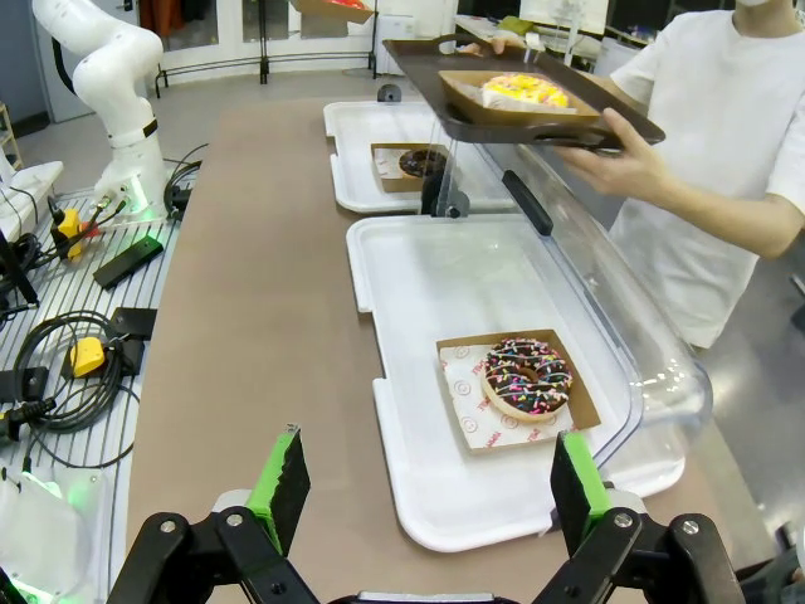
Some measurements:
Would pulling the sprinkled donut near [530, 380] to the right bring it closer to the centre of the photo?
no
Reading the photo left to right like a line of English text, do you come to the brown cardboard box near [526, 118] after or before the photo's centre?
after
